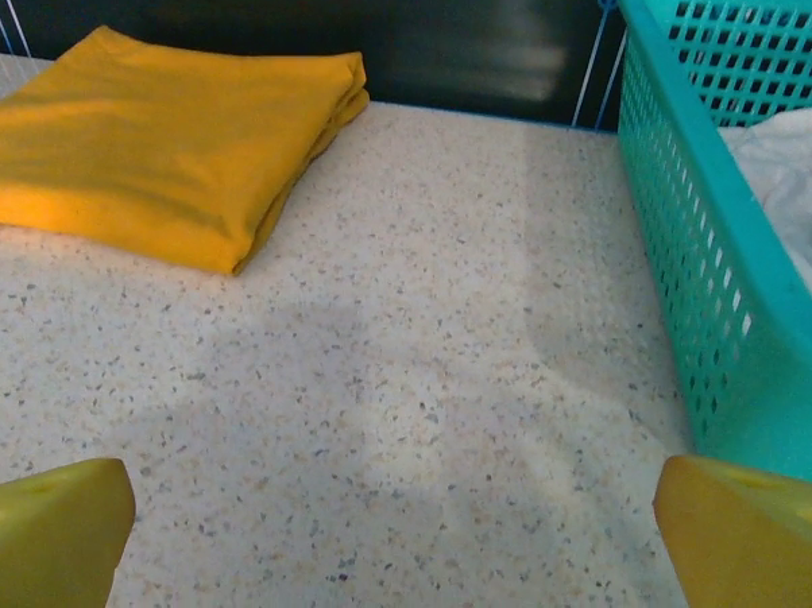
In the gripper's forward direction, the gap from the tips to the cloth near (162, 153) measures 9.9 inches.
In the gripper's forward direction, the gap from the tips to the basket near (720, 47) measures 12.4 inches.
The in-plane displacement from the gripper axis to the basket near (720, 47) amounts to 8.7 inches to the right and 2.5 inches up.
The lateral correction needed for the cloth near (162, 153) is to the left.
